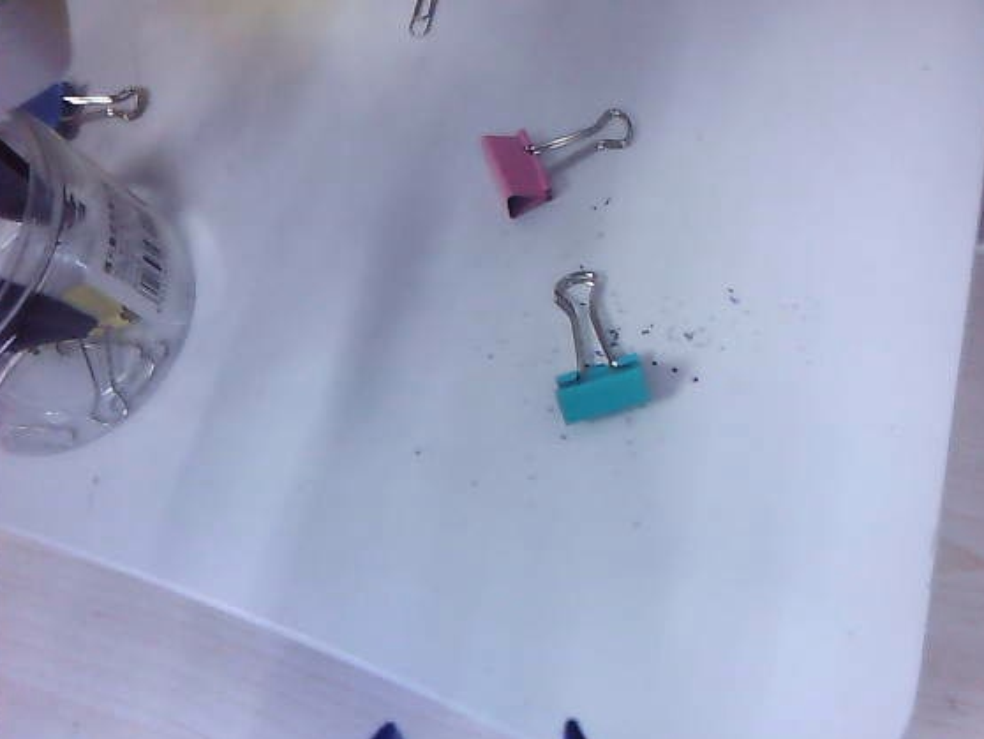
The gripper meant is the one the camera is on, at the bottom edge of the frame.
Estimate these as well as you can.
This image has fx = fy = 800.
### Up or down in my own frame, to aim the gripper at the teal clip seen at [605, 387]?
down

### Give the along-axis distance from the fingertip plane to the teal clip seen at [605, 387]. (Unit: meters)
0.138 meters

